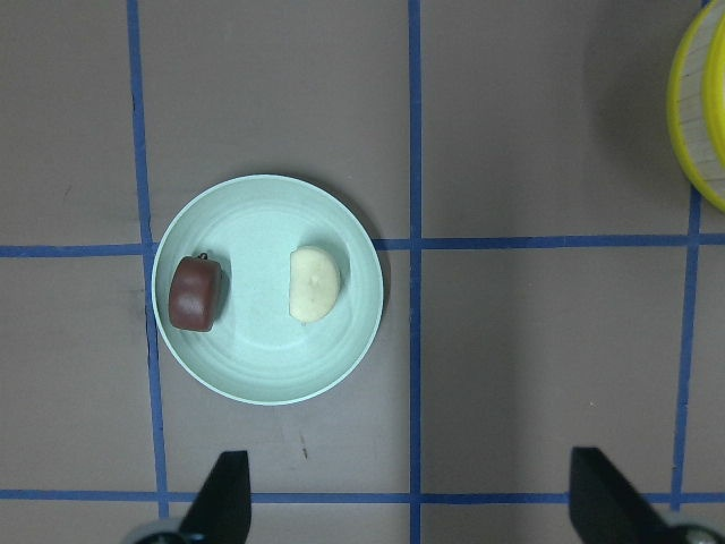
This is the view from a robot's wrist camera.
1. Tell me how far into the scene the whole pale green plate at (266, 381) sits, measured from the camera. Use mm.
approximately 477 mm
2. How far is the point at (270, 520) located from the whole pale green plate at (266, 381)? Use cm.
approximately 14.4 cm
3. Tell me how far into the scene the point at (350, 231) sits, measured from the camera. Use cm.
approximately 45.6 cm
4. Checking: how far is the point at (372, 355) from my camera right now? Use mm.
approximately 483 mm
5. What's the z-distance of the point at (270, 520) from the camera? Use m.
approximately 0.506 m
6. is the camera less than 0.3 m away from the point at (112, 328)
no
